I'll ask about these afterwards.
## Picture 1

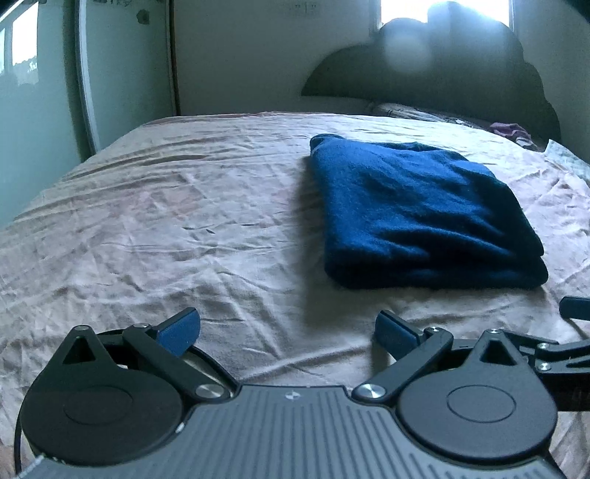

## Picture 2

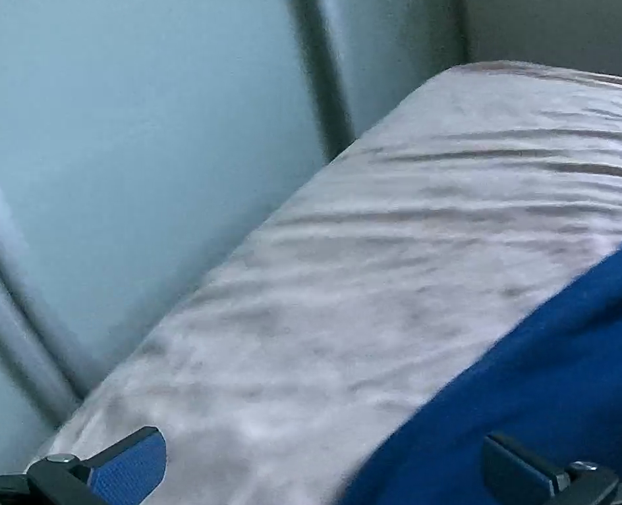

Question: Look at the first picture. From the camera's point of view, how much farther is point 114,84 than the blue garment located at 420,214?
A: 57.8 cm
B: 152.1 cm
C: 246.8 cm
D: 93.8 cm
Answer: A

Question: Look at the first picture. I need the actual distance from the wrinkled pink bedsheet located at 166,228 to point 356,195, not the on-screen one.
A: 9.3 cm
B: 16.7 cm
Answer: B

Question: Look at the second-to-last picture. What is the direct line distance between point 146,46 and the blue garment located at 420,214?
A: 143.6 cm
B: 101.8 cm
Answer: A

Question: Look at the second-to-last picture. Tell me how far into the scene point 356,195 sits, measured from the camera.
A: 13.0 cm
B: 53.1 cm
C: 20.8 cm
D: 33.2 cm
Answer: C

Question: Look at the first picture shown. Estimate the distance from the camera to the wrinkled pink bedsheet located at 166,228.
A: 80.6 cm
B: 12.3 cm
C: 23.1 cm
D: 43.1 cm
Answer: C

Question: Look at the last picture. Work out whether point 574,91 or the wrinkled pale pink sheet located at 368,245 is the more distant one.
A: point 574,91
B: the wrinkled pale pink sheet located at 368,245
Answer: A

